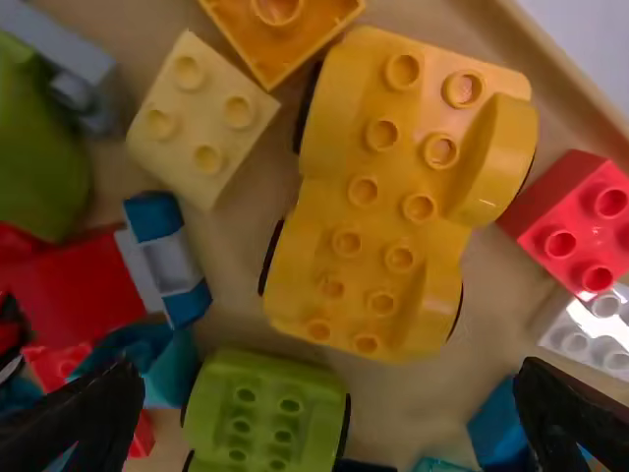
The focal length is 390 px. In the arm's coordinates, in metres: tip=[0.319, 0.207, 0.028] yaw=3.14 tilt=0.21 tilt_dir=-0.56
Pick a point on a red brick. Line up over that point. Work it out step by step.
Red brick: pixel (580, 221)
Going straight down, the gripper lands at: (341, 315)
Offset right in the picture ≈ 0.066 m
Offset up in the picture ≈ 0.033 m
Picture right, in the arm's axes = (cos(yaw), sin(yaw)) = (cos(3.14), sin(3.14)) = (-1.000, 0.002)
Picture up, in the arm's axes = (-sin(yaw), cos(yaw)) = (-0.002, -1.000)
Move = offset right * picture right + offset up * picture up = 0.066 * (-1.000, 0.002) + 0.033 * (-0.002, -1.000) = (-0.066, -0.033) m
Target = tip + move = (0.319, 0.207) + (-0.066, -0.033) = (0.253, 0.174) m
Distance to move = sqrt((-0.066)^2 + (-0.033)^2) = 0.074 m
Lined up before moving (within 0.02 m)? 0.074 >= 0.02, so no
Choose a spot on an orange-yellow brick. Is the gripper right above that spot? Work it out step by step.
Orange-yellow brick: pixel (286, 33)
Going straight down, the gripper lands at: (341, 315)
Offset right in the picture ≈ -0.015 m
Offset up in the picture ≈ 0.081 m
Picture right, in the arm's axes = (cos(yaw), sin(yaw)) = (cos(3.14), sin(3.14)) = (-1.000, 0.002)
Picture up, in the arm's axes = (-sin(yaw), cos(yaw)) = (-0.002, -1.000)
Move = offset right * picture right + offset up * picture up = -0.015 * (-1.000, 0.002) + 0.081 * (-0.002, -1.000) = (0.015, -0.081) m
Target = tip + move = (0.319, 0.207) + (0.015, -0.081) = (0.334, 0.126) m
Distance to move = sqrt(0.015^2 + (-0.081)^2) = 0.082 m
Lined up (within 0.02 m)? 0.082 >= 0.02, so no
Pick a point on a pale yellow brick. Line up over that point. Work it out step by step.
Pale yellow brick: pixel (201, 118)
Going straight down, the gripper lands at: (341, 315)
Offset right in the picture ≈ -0.040 m
Offset up in the picture ≈ 0.061 m
Picture right, in the arm's axes = (cos(yaw), sin(yaw)) = (cos(3.14), sin(3.14)) = (-1.000, 0.002)
Picture up, in the arm's axes = (-sin(yaw), cos(yaw)) = (-0.002, -1.000)
Move = offset right * picture right + offset up * picture up = -0.040 * (-1.000, 0.002) + 0.061 * (-0.002, -1.000) = (0.040, -0.061) m
Target = tip + move = (0.319, 0.207) + (0.040, -0.061) = (0.359, 0.146) m
Distance to move = sqrt(0.040^2 + (-0.061)^2) = 0.073 m
Lined up before moving (within 0.02 m)? 0.073 >= 0.02, so no
